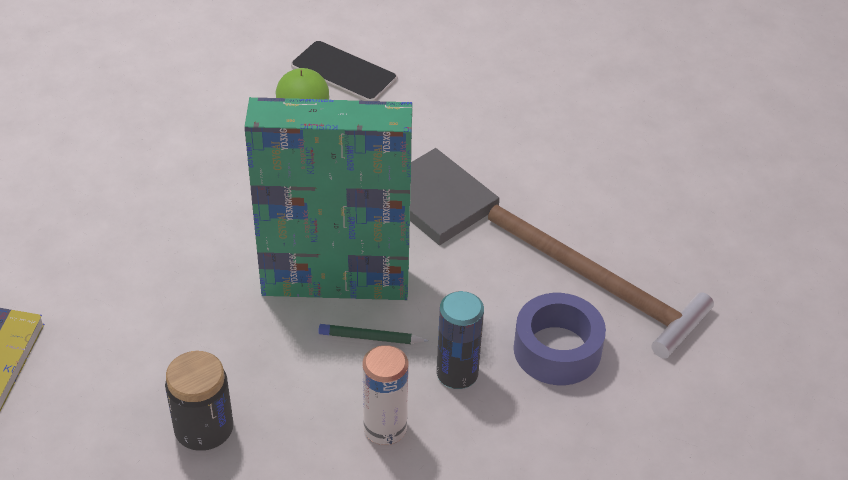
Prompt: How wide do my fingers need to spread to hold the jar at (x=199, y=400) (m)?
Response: 0.07 meters

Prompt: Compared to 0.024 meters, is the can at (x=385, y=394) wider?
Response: yep

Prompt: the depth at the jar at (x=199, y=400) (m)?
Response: 1.51 meters

